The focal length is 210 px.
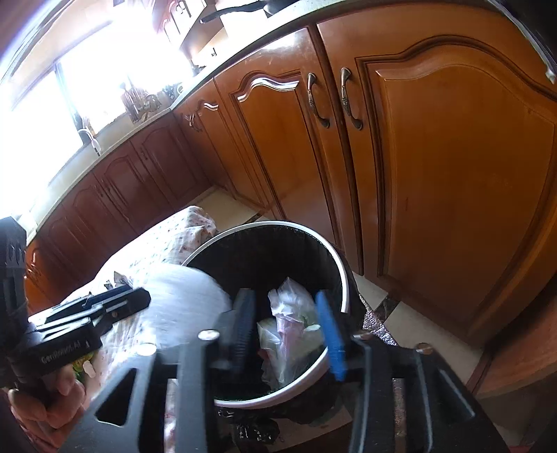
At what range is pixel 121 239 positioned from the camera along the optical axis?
124.4 centimetres

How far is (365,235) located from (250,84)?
1.537 ft

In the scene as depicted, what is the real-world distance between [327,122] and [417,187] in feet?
0.639

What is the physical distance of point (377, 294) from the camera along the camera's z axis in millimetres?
602

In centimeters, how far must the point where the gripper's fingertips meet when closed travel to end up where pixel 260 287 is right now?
16.5

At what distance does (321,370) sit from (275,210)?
0.755m

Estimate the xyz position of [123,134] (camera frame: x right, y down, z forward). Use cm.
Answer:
(-132.3, -86.8, 124.7)

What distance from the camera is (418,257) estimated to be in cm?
38.8

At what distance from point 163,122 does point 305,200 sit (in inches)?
47.30

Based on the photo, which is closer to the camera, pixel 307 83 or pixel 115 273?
pixel 115 273

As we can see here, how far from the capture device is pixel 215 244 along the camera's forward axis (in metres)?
0.253

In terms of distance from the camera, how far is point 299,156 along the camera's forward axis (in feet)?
1.621

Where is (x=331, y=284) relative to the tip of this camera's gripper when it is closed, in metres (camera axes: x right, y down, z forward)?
(0.048, 0.009, 0.082)

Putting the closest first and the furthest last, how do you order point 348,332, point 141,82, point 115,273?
point 348,332 → point 115,273 → point 141,82

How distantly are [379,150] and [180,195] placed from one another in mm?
1445

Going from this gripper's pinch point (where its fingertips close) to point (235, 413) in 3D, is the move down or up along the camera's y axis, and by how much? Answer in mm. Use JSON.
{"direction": "down", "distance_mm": 107}

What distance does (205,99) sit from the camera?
2.153ft

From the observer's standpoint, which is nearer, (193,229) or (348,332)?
(348,332)

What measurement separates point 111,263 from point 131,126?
4.772ft

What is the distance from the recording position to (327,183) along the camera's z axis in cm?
48.4

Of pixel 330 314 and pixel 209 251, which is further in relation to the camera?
pixel 209 251

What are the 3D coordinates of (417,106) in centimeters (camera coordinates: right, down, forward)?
(18.0, -17.8, 20.4)

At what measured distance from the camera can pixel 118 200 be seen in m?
1.142

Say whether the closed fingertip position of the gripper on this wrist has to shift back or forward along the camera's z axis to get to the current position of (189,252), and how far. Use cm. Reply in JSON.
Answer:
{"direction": "forward", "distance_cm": 20.0}

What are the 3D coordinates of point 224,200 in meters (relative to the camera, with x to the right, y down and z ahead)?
(-0.392, -0.256, 1.370)

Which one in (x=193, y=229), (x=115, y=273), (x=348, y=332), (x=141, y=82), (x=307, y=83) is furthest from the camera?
(x=141, y=82)

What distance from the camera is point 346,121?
32.0 cm
